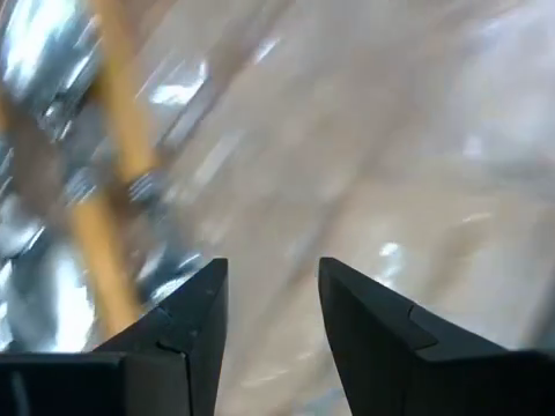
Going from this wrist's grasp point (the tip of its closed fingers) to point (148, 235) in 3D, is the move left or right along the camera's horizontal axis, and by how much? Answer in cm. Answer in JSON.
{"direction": "left", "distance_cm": 6.3}

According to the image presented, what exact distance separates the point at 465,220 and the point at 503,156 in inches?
2.44

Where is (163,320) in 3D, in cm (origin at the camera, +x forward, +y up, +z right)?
(6.6, -2.1, -2.1)

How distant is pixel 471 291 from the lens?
0.30 metres

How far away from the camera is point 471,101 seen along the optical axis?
0.928 ft

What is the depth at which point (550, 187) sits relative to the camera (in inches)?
13.23

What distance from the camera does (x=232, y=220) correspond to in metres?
0.20

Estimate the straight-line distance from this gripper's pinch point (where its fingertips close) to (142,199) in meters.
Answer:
0.10

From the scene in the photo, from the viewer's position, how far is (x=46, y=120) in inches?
6.12

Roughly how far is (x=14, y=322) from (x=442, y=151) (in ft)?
0.90

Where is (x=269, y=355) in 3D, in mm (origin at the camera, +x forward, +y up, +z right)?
(218, -86, -5)

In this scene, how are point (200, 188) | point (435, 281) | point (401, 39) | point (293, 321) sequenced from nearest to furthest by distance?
point (200, 188)
point (293, 321)
point (401, 39)
point (435, 281)

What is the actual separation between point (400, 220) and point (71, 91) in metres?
0.21

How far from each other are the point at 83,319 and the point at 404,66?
239mm

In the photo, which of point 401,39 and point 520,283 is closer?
point 401,39

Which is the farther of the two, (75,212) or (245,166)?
(245,166)

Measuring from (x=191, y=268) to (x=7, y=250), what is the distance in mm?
82

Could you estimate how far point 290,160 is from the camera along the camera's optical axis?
216 mm

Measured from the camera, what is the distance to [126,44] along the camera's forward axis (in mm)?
170

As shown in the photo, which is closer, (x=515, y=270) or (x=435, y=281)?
(x=435, y=281)

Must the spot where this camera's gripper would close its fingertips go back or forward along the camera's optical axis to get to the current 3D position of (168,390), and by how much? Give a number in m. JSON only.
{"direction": "back", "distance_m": 0.063}

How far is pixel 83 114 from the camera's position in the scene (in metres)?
0.16

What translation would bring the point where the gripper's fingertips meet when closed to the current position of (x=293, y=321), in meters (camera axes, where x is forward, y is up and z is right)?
(0.114, -0.048, 0.009)

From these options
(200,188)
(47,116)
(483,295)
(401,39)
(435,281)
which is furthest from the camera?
(483,295)

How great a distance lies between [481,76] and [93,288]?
294 mm

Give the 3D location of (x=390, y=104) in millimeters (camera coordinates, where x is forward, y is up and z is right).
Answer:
(248, 66, 72)

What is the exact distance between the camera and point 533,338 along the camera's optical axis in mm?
341
